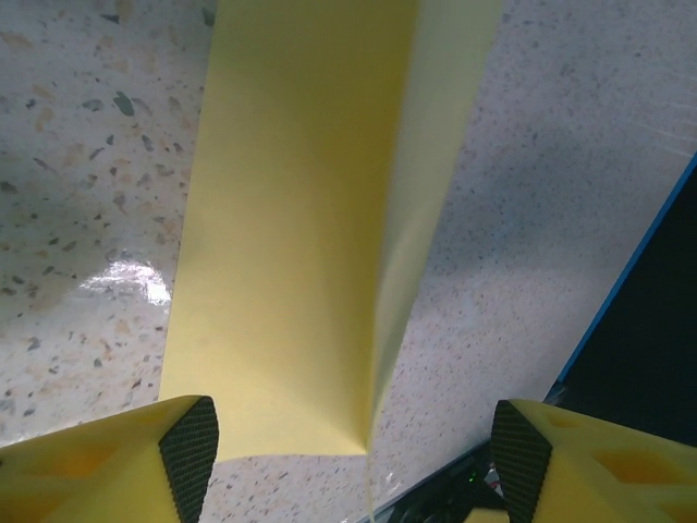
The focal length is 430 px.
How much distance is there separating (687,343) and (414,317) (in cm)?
53.3

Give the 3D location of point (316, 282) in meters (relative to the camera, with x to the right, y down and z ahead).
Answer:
(-0.012, 0.008, 0.157)

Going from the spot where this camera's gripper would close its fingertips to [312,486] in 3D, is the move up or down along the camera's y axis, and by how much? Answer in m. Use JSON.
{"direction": "down", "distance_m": 0.092}

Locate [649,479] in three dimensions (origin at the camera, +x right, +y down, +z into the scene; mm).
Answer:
(46, 33, 64)

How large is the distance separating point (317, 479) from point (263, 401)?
0.323ft

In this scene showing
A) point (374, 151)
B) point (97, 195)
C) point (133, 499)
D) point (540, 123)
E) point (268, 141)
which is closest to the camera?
point (133, 499)

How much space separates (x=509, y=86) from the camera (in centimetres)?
17.7

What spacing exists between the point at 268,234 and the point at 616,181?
32.0cm

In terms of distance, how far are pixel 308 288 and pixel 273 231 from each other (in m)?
0.031

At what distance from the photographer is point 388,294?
0.631 ft

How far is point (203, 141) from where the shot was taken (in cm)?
10.4

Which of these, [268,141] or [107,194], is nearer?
[107,194]

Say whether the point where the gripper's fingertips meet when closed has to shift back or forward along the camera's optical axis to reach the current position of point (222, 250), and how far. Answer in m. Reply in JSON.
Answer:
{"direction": "forward", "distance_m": 0.030}

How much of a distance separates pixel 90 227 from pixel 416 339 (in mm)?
176

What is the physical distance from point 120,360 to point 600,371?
67.7cm

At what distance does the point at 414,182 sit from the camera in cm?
16.7

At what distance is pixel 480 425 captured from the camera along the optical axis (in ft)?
1.380

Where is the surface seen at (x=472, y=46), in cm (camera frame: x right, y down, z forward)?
(4.4, -7.7, 15.1)

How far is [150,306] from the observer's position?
0.383 feet

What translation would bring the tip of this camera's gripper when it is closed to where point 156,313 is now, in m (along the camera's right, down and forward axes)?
(-0.055, -0.020, 0.026)

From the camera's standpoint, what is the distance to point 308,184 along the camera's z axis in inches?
5.21

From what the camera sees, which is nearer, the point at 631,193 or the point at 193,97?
the point at 193,97

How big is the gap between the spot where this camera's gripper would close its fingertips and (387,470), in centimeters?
24.2

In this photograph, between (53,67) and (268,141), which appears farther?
(268,141)

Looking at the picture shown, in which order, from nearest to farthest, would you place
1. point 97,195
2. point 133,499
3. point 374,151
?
point 133,499 < point 97,195 < point 374,151

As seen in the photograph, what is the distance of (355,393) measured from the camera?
0.708ft

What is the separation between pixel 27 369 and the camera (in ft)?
0.337
